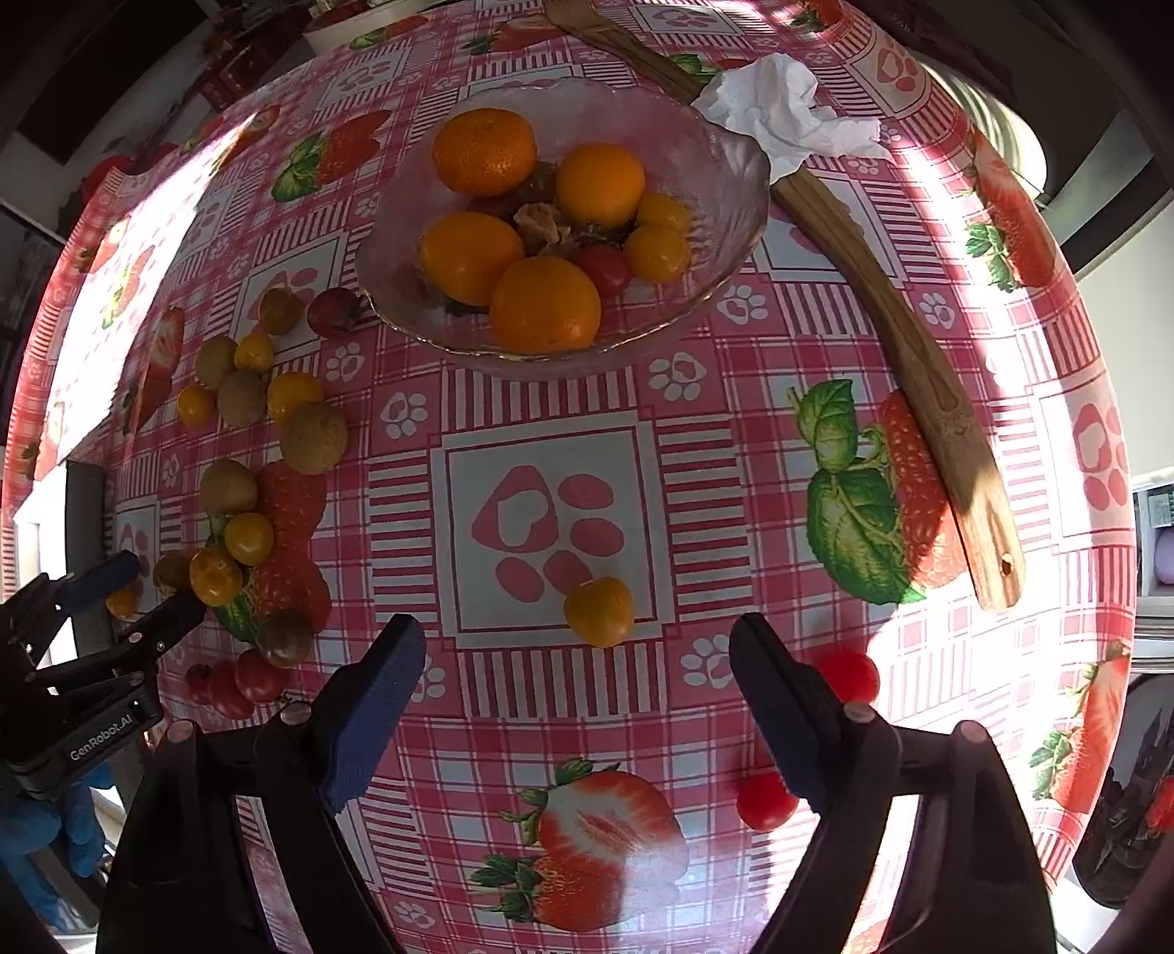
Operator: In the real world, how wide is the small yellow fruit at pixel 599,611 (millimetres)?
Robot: 20 millimetres.
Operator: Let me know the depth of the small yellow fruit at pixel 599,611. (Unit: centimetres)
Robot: 12.4 centimetres.
